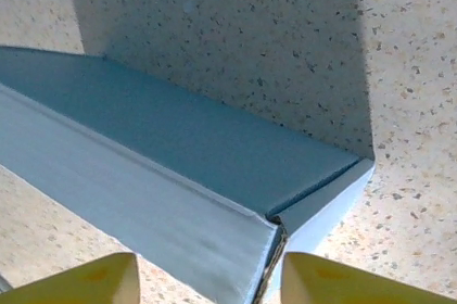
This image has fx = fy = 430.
How far must the end effector travel sideways and vertically to aim directly at the box at 138,146 in inches?
0.9 inches left, 0.0 inches up.

how far forward must the claw go to be level with the box at 138,146
Give it in inches.
Approx. 2.2 inches.

